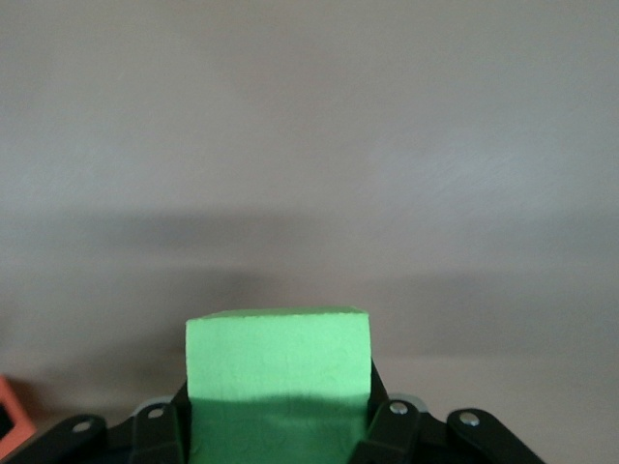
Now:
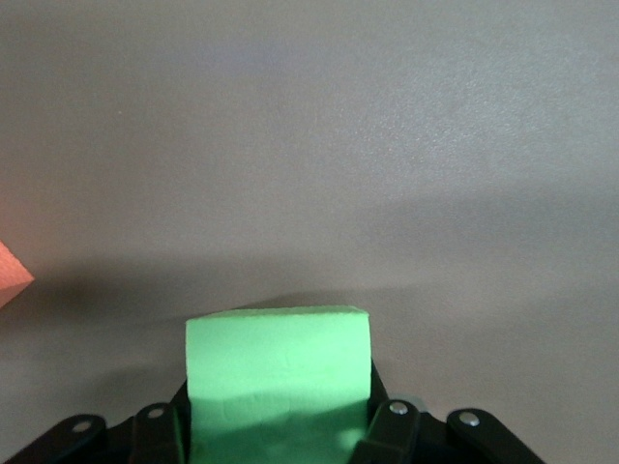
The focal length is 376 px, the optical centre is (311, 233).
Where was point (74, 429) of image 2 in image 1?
on the gripper
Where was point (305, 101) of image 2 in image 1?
hidden
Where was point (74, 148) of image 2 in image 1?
[68, 369]
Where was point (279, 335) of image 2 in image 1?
moved
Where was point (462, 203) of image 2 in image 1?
hidden
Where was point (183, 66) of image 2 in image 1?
[131, 340]
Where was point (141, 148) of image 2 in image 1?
[103, 376]
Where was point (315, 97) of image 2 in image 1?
hidden
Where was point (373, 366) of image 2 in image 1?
on the gripper
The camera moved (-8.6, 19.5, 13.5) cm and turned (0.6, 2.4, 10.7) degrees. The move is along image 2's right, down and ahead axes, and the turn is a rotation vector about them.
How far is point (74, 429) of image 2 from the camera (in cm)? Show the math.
Same point in image 1: it moves with the camera, so can't triangulate
Estimated depth ≈ 10.1 cm
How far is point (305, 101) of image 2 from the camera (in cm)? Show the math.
Same point in image 1: hidden, so can't triangulate
Estimated depth ≈ 16.9 cm
